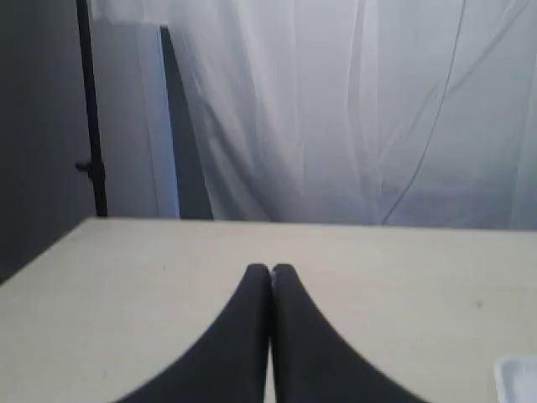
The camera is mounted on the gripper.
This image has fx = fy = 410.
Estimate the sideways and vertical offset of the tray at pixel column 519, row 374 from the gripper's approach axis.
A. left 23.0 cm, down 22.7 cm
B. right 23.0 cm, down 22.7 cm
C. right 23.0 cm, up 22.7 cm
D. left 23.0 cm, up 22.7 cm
B.
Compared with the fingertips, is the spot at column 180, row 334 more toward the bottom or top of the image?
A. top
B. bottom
B.
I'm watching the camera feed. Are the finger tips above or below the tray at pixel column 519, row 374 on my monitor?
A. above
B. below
A.
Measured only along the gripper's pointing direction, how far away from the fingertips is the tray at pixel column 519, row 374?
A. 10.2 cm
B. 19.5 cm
B.
